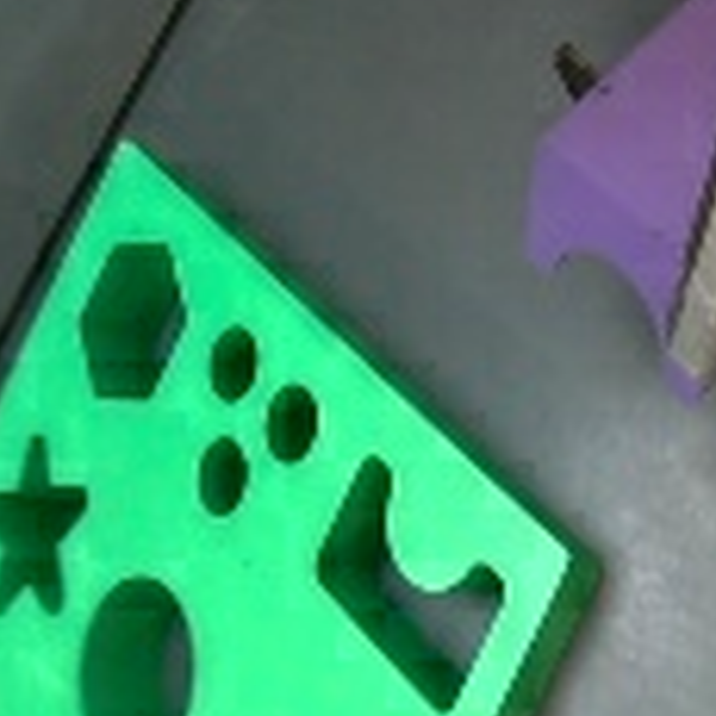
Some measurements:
[INFO] lens-to-point <501, 140> distance: 390 mm
[INFO] nearer item, point <177, 264> vs point <264, 52>: point <177, 264>
[INFO] point <189, 588> camera depth: 366 mm
[INFO] deeper of point <208, 669> and point <146, 382>: point <146, 382>
[INFO] point-to-point distance point <177, 264>–point <264, 52>: 102 mm
[INFO] depth at point <594, 21>: 379 mm
